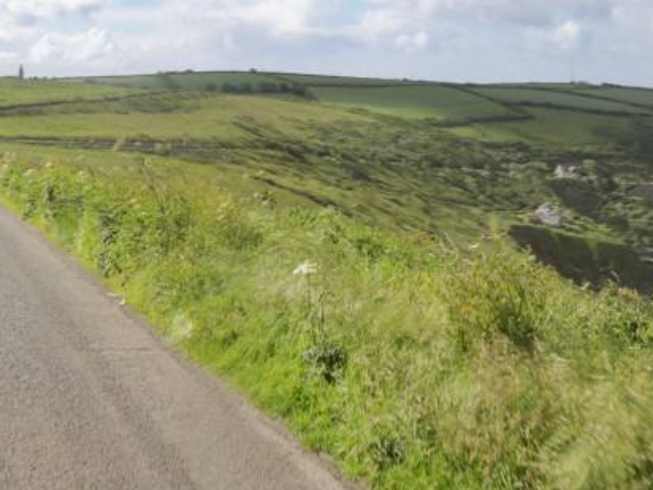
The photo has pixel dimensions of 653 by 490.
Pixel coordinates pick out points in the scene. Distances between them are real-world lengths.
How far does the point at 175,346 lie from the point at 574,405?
486cm

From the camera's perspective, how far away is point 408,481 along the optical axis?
5964 millimetres

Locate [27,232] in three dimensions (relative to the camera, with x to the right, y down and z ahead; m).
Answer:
(-7.04, -0.28, 17.19)

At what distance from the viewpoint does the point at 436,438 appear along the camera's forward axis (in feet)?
20.6

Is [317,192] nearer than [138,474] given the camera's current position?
No

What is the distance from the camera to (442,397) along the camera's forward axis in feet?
21.4

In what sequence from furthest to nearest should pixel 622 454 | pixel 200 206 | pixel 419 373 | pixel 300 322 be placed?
pixel 200 206
pixel 300 322
pixel 419 373
pixel 622 454

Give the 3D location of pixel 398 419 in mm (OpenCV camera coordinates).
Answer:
(536, 1410, 6530)

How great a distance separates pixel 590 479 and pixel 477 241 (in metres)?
5.69

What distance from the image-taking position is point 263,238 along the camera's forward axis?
14273 millimetres

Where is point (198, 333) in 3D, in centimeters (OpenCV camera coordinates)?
(-159, 110, 940)

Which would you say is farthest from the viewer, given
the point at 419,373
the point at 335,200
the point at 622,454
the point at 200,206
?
the point at 335,200

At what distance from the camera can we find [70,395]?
712 cm

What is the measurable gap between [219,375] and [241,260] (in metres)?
3.92

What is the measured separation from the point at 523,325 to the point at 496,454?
8.49 ft

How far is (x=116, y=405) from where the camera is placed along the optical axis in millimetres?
7050

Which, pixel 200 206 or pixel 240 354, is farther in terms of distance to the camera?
pixel 200 206

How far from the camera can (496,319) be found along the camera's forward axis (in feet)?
26.6

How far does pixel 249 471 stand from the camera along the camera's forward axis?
237 inches

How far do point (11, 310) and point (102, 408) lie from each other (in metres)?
3.82

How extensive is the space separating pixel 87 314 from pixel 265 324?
2.86m

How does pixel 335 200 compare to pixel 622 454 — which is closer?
pixel 622 454

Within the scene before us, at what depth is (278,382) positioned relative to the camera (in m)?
7.83
